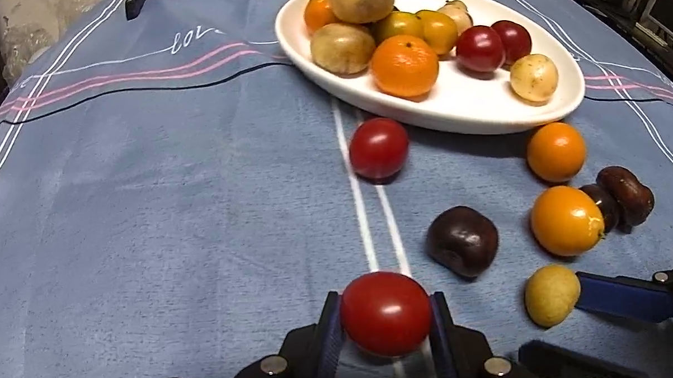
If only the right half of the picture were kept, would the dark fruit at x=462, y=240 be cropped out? no
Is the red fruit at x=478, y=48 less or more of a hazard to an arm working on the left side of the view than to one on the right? less
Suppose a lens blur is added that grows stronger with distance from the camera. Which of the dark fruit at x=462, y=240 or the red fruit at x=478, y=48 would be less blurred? the dark fruit
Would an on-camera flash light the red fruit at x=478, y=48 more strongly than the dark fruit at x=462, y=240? no
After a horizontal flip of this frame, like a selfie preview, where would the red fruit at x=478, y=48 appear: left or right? left
